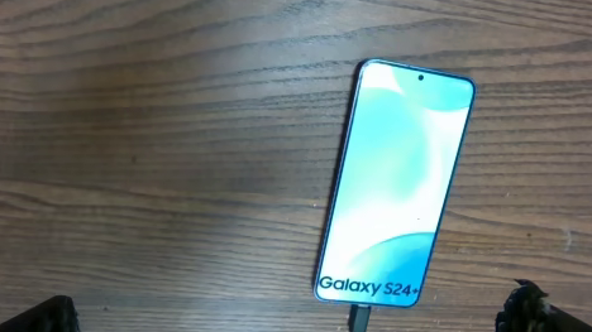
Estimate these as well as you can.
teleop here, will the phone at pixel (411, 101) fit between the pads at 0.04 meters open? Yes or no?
no
